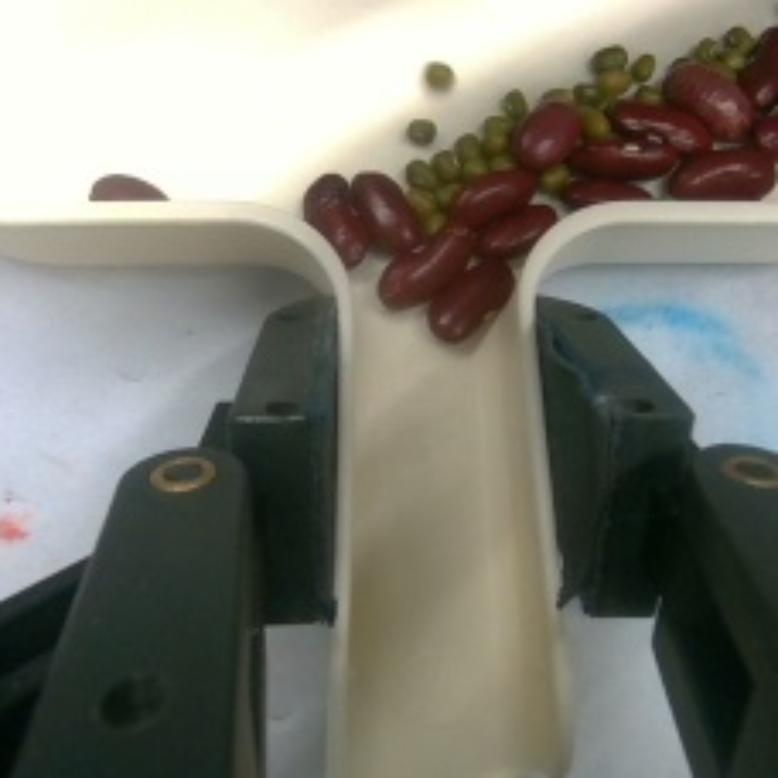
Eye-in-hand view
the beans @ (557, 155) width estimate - 0.4 in
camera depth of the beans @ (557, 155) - 4.1 in
